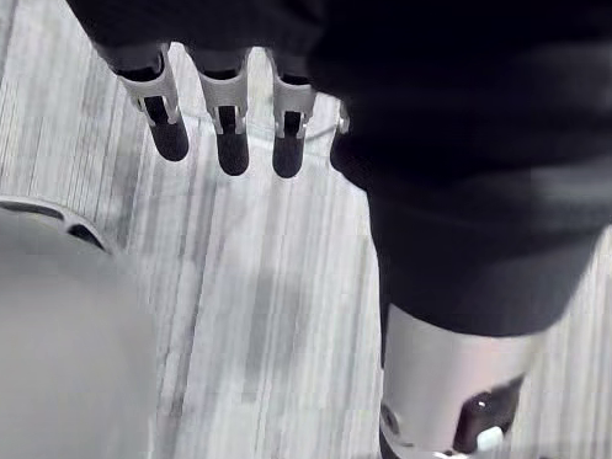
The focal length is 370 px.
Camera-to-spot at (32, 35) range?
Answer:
I'd estimate 50.5 cm.
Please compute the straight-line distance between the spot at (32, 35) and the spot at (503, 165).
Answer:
65.8 cm or so.
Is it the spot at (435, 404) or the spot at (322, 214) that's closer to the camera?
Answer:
Should be the spot at (435, 404).
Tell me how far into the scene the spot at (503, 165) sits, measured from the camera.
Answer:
Estimated at 6.6 cm.
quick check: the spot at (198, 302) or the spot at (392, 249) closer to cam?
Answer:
I'd say the spot at (392, 249).
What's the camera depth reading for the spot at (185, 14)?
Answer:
Around 5.9 cm.
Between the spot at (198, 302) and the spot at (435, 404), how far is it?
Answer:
Best guess: 56.5 cm.
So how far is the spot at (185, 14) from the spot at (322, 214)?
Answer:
My estimate is 63.2 cm.
